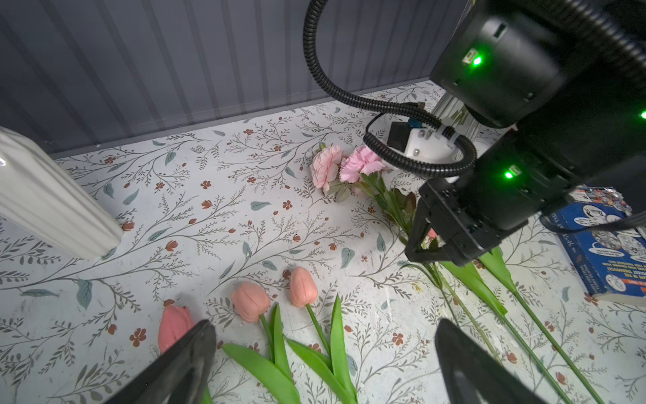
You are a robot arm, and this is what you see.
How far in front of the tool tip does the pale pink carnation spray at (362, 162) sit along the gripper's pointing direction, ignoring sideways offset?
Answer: The pale pink carnation spray at (362, 162): 282 millimeters.
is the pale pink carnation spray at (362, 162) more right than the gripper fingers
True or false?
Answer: True.
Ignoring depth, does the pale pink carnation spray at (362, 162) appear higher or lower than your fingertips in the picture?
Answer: In the picture, the pale pink carnation spray at (362, 162) appears higher than the fingertips.
